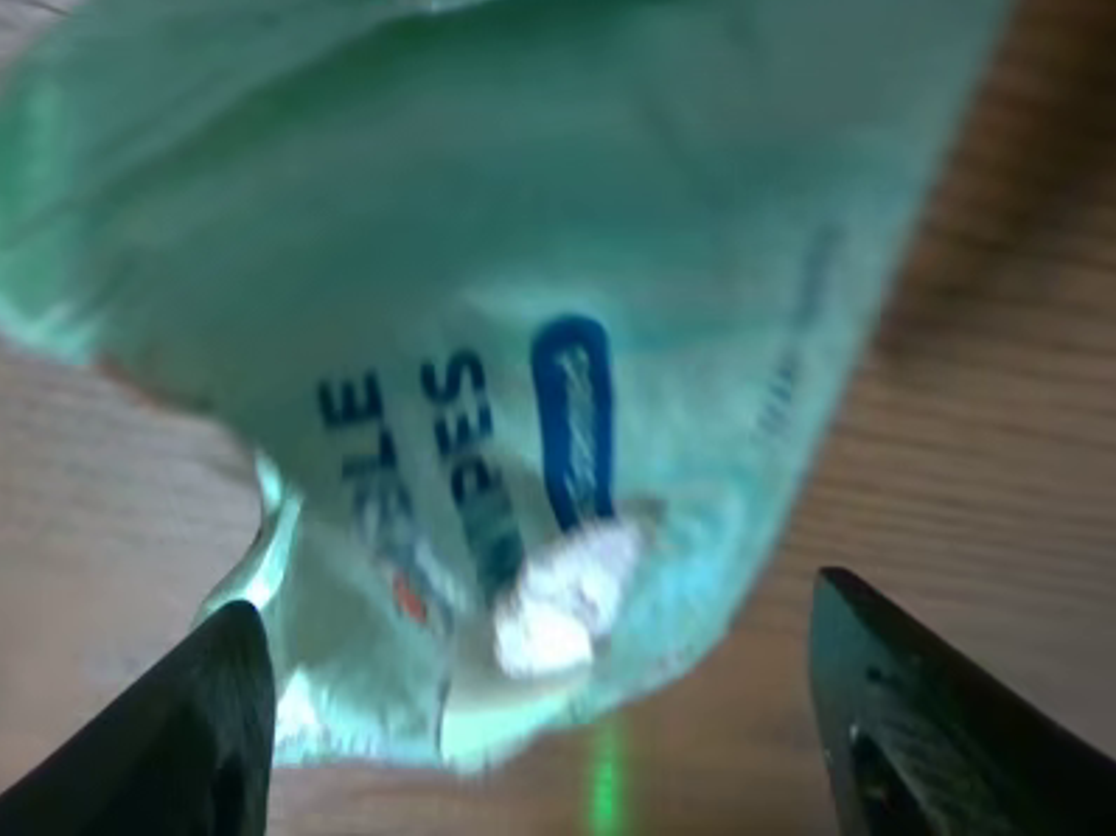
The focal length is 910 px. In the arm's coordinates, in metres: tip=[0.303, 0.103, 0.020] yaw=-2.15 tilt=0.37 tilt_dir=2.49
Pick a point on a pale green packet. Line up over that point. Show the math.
Pale green packet: pixel (450, 186)
Spot straight below the gripper: (520, 427)
Offset right in the picture ≈ -0.006 m
Offset up in the picture ≈ 0.046 m
Picture right, in the arm's axes = (cos(yaw), sin(yaw)) = (cos(-2.15), sin(-2.15)) = (-0.547, -0.837)
Picture up, in the arm's axes = (-sin(yaw), cos(yaw)) = (0.837, -0.547)
Move = offset right × picture right + offset up × picture up = -0.006 × (-0.547, -0.837) + 0.046 × (0.837, -0.547) = (0.042, -0.020) m
Target = tip + move = (0.303, 0.103) + (0.042, -0.020) = (0.345, 0.083) m
Distance to move = √(0.042² + (-0.020)²) = 0.047 m
Lined up to begin with (within 0.02 m)? 0.047 ≥ 0.02, so no
